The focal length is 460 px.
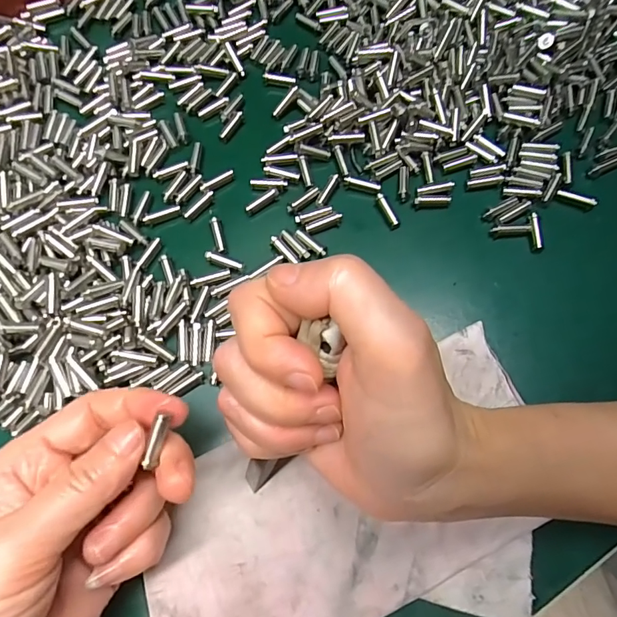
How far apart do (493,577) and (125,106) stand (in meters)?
0.308

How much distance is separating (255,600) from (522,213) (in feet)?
0.746

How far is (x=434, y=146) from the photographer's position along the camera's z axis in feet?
0.866

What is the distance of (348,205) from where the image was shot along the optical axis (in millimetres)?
261

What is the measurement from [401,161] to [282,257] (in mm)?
89

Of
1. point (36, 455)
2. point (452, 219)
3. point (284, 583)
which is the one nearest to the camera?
point (36, 455)

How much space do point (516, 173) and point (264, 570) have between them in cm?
23.5

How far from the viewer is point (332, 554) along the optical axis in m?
0.196

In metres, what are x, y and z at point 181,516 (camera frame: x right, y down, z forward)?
(-0.056, 0.091, 0.204)

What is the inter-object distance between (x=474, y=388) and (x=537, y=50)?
8.15 inches

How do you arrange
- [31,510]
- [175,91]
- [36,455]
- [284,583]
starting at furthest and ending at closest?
[175,91]
[284,583]
[36,455]
[31,510]

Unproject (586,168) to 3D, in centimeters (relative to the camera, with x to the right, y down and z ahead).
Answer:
(15.7, -7.9, 26.2)

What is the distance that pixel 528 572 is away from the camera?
194 millimetres

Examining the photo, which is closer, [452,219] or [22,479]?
[22,479]

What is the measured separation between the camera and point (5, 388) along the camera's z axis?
0.725 feet

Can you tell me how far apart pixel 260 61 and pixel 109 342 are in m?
0.195

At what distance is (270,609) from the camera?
192 mm

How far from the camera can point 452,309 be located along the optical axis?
0.239 meters

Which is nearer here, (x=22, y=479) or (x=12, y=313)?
(x=22, y=479)

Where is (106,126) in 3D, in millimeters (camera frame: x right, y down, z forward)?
(-119, -107, 273)

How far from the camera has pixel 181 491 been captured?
15.6cm

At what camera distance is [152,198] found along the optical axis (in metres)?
0.261
